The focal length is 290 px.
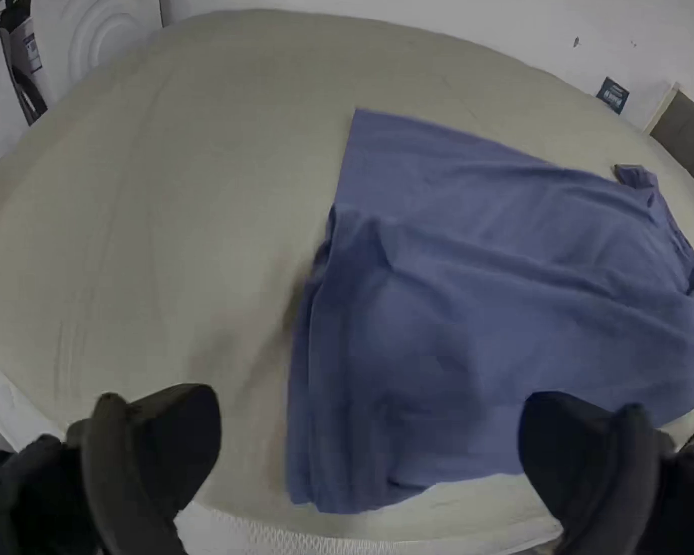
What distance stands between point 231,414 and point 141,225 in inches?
6.45

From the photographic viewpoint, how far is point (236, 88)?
302 millimetres

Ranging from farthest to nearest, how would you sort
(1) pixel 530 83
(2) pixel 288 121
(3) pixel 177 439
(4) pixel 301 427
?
(1) pixel 530 83
(2) pixel 288 121
(4) pixel 301 427
(3) pixel 177 439

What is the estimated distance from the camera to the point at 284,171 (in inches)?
9.04

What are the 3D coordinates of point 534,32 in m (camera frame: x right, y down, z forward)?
(0.657, -0.883, 0.607)

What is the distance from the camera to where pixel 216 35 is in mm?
458

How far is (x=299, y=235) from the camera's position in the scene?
0.659ft

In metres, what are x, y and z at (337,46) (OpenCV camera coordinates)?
(-0.028, -0.432, 0.420)

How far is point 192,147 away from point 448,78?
1.378ft

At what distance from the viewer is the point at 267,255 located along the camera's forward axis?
192mm

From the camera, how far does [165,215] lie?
7.85 inches

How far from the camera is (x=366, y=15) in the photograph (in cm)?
69.8

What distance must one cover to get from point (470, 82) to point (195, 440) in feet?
1.903

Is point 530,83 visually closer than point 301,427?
No

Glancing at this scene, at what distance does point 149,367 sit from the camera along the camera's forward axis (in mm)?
147

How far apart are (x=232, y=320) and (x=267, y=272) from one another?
0.039 metres

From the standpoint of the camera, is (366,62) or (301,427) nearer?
(301,427)

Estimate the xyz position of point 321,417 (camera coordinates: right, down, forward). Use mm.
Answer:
(-14, 73, 139)

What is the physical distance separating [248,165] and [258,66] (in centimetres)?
25.8

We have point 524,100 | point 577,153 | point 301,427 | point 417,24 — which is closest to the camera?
point 301,427

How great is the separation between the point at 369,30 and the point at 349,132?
0.559 metres

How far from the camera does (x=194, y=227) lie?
197mm

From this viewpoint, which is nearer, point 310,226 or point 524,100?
point 310,226
